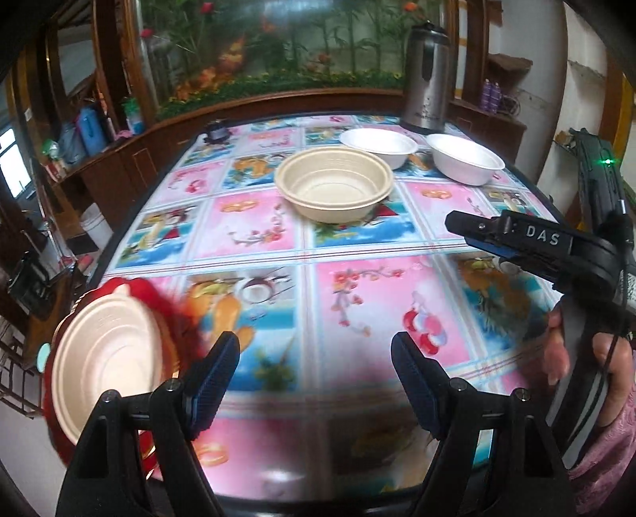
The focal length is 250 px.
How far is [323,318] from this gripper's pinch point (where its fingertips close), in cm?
7.8

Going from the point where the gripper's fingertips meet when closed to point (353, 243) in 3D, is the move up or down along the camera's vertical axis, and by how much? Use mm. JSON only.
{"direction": "up", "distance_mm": 62}

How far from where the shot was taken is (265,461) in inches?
5.11

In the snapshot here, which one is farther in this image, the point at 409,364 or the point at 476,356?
the point at 476,356

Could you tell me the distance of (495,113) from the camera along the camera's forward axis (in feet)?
3.160

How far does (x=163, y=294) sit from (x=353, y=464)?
9.65 inches

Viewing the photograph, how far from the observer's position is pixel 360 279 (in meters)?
0.231

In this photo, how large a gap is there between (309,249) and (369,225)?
79 mm

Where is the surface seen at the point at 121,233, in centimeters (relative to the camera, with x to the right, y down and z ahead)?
(-33.0, -6.2, 31.9)

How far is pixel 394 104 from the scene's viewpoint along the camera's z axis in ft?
3.597

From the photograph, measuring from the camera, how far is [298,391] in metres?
0.166

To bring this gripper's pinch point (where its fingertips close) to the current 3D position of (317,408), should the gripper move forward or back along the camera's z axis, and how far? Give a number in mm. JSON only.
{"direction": "forward", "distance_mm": 26}

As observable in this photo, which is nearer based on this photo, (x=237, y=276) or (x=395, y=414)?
(x=395, y=414)

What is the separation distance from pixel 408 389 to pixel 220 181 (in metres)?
0.410

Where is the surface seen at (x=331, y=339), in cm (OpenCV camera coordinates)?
(1.3, 5.7, 19.4)

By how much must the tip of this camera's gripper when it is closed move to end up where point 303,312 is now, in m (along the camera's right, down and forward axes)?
(-0.010, 0.003, 0.082)

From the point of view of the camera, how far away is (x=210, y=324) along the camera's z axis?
208 mm

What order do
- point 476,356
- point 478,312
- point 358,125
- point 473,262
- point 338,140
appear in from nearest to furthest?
point 476,356
point 478,312
point 473,262
point 338,140
point 358,125

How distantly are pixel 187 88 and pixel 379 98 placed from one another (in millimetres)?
1081

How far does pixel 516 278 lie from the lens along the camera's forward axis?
21.4 cm

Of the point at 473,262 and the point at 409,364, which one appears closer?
the point at 409,364

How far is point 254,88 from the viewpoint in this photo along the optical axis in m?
1.035

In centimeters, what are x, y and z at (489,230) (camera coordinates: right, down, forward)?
(11.6, -2.6, 13.1)

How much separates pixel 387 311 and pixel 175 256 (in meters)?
0.251

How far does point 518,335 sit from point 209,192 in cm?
45.6

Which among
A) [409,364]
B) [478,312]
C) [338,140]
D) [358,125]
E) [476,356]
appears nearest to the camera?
[409,364]

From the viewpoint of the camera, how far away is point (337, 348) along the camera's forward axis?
188mm
